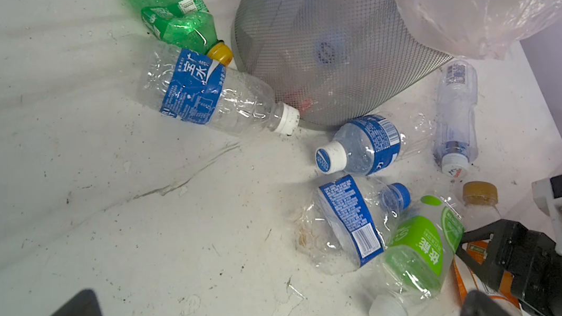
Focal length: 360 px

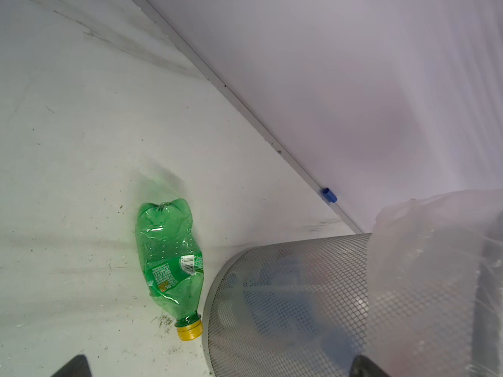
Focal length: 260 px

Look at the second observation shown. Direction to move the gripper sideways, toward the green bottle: left.
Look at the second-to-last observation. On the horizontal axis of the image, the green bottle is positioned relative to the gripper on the left.
